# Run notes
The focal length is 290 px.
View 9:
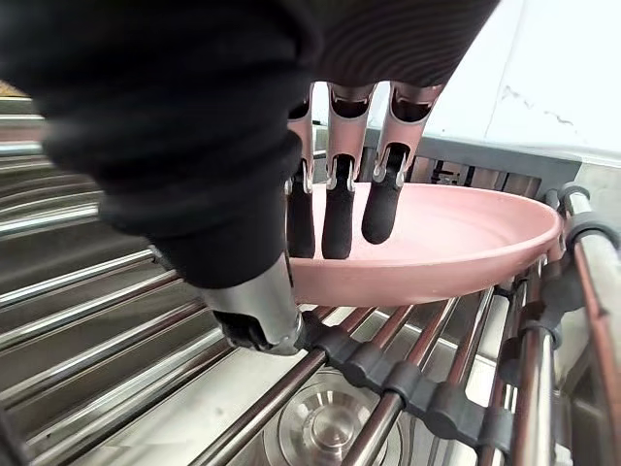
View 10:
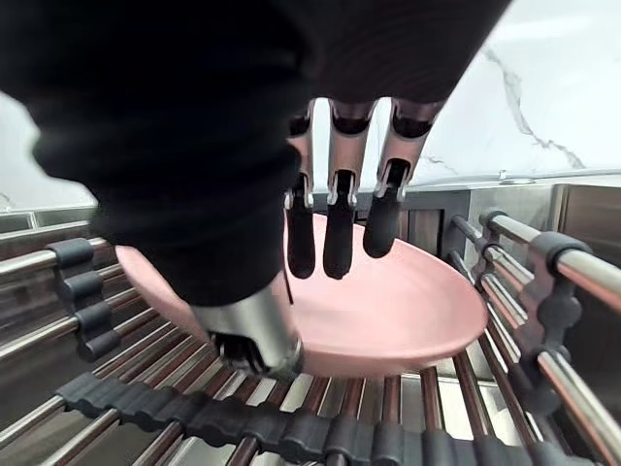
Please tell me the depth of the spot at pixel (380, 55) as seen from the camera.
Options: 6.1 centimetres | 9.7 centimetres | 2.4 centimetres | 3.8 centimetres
6.1 centimetres
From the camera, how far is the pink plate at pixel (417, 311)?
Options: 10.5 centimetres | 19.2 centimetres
19.2 centimetres
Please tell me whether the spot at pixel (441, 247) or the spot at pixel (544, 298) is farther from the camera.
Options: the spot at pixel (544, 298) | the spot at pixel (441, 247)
the spot at pixel (441, 247)
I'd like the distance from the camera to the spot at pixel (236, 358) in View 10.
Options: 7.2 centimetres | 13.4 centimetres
7.2 centimetres
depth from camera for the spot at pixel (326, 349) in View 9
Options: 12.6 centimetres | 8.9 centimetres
12.6 centimetres
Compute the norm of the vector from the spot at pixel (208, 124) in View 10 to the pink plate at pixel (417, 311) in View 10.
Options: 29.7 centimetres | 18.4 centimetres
18.4 centimetres
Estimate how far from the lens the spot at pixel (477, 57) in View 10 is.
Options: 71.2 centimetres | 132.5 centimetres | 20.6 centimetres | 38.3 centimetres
38.3 centimetres
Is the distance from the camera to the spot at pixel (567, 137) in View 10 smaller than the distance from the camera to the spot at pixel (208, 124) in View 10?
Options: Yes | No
No
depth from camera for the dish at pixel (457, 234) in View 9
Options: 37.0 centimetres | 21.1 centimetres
21.1 centimetres
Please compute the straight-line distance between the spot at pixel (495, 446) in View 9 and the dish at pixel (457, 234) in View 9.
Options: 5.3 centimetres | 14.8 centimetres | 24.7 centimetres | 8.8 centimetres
14.8 centimetres
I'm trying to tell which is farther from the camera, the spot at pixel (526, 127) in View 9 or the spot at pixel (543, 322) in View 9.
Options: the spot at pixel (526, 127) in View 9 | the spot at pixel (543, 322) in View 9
the spot at pixel (526, 127) in View 9
